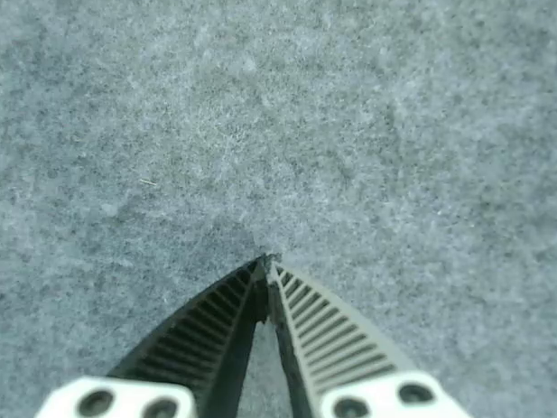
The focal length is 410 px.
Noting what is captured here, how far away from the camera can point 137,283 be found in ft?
0.457

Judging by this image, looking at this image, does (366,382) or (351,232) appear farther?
(351,232)

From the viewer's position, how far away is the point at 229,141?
140 mm

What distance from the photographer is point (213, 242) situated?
138 millimetres

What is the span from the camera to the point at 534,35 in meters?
0.132

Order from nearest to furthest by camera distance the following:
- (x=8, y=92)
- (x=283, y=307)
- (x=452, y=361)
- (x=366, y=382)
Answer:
(x=366, y=382) < (x=283, y=307) < (x=452, y=361) < (x=8, y=92)

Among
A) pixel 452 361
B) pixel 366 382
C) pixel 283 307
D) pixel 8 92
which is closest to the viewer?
pixel 366 382

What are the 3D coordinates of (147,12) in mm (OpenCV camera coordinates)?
(-47, -71, 148)

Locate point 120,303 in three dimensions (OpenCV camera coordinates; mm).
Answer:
(-54, 32, 139)

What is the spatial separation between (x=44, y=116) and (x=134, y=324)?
0.270 feet

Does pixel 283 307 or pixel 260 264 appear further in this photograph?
pixel 260 264

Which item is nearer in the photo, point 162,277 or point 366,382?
point 366,382

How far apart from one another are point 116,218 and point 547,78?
5.91 inches

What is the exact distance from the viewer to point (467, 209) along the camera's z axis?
0.130 metres

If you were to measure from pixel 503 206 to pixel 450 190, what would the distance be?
1.6 cm

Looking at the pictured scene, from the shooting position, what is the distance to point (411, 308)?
0.129 m

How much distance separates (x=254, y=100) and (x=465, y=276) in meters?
0.090

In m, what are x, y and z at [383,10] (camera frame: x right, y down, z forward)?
(0.035, -0.067, 0.139)

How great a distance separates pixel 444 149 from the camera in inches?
5.20

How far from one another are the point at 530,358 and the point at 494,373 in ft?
0.038

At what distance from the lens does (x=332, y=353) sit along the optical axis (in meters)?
0.086

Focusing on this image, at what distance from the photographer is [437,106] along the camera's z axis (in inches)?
5.27

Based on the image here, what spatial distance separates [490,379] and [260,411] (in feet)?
0.236
